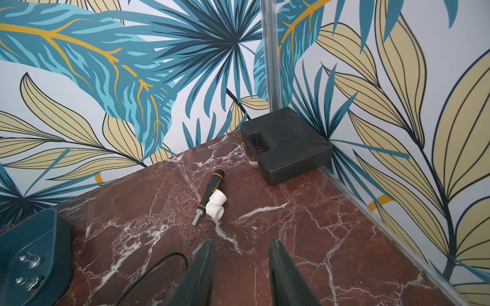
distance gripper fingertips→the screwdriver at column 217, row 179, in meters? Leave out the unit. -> 0.387
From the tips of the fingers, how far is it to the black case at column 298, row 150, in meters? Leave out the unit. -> 0.388
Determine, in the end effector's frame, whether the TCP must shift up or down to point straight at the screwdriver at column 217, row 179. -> down
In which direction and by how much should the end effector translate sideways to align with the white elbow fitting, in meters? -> left 0.062
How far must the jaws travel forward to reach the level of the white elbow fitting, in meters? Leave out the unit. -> 0.247
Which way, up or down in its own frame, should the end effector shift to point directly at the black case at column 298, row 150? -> down
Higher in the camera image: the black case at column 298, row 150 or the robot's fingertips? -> the black case at column 298, row 150
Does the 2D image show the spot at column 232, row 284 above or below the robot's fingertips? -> below
